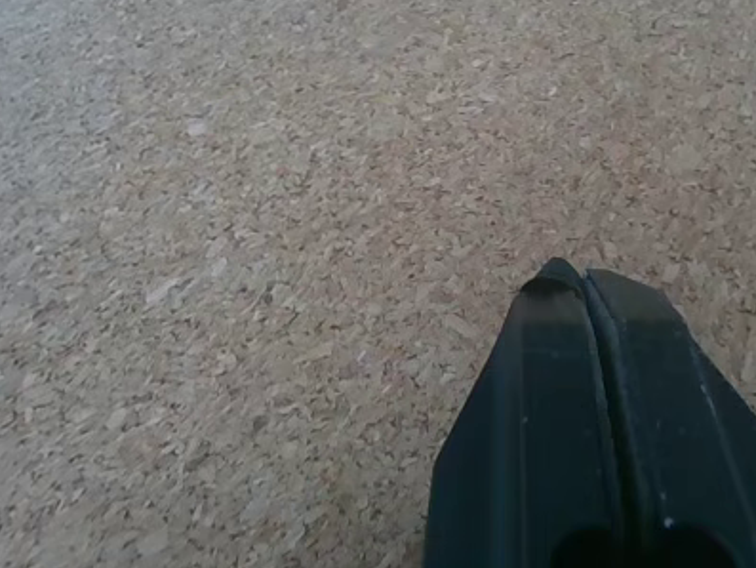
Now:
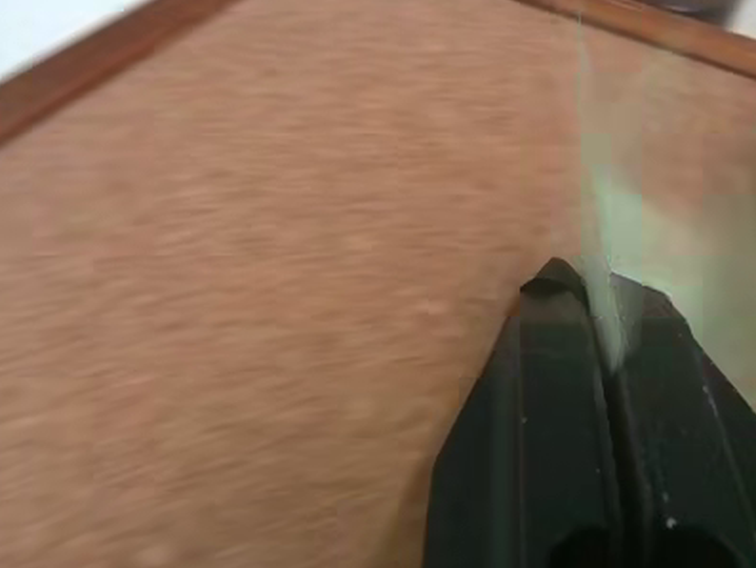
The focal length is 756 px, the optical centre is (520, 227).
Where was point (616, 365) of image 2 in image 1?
on the gripper
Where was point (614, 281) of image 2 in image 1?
on the gripper
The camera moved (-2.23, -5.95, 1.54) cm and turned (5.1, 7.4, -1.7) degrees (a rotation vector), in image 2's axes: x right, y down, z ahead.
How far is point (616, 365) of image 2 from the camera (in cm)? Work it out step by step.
Match in image 1: it moves with the camera, so can't triangulate
Depth by eye ≈ 7.2 cm
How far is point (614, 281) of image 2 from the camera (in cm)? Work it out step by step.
Match in image 1: it moves with the camera, so can't triangulate
Depth by eye ≈ 8.4 cm
